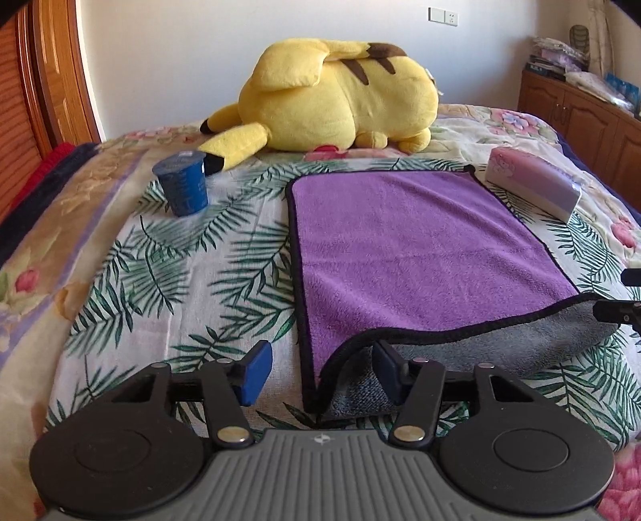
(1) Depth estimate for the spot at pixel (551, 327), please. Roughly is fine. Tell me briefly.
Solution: Roughly 193 mm.
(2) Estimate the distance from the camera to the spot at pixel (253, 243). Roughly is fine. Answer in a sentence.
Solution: It's 288 mm away.
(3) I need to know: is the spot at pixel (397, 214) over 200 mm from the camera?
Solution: yes
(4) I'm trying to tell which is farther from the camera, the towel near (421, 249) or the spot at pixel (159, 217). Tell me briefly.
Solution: The spot at pixel (159, 217), by depth.
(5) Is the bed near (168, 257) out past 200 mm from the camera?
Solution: yes
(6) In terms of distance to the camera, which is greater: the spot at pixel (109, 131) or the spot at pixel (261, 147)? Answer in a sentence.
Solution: The spot at pixel (109, 131), it's more distant.
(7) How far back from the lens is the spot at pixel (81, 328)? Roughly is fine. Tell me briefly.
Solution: Depth: 208 mm.
